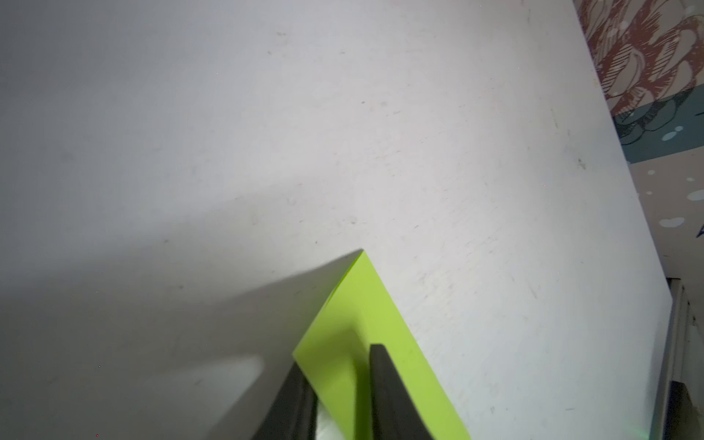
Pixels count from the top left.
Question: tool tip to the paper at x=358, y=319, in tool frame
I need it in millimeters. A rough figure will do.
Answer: right: 4 mm, up: 4 mm and forward: 12 mm

